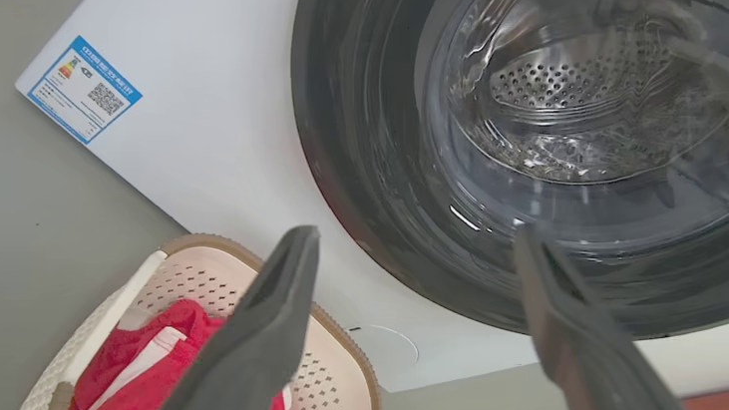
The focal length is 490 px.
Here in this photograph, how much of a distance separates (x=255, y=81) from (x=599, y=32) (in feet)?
0.90

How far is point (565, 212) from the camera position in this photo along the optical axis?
440mm

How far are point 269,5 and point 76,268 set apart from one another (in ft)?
1.04

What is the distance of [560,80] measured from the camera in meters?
0.37

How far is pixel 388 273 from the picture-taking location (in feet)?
1.78

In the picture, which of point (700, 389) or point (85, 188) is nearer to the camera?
point (85, 188)

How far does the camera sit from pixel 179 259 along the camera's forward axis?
0.45 m

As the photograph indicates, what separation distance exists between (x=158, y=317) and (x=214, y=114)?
202mm

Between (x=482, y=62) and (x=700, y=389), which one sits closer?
(x=482, y=62)

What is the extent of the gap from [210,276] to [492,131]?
0.29 meters

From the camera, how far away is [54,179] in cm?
50.6

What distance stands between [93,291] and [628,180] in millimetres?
511

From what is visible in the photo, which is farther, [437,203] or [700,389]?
[700,389]

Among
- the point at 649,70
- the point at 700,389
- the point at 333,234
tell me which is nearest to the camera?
the point at 649,70

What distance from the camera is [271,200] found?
0.51 m

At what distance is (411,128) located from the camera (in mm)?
392

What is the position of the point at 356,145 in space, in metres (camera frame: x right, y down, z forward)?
(-0.007, -0.049, 0.397)

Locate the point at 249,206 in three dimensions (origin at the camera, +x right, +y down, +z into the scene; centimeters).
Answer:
(-11.7, 0.1, 52.2)

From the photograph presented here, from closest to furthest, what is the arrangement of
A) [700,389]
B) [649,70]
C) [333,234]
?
[649,70]
[333,234]
[700,389]

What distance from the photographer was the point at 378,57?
0.35 metres

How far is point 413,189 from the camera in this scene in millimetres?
424

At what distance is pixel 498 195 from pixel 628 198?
0.12 m

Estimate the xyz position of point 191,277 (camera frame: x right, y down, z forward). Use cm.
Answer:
(-15.8, 6.6, 47.6)
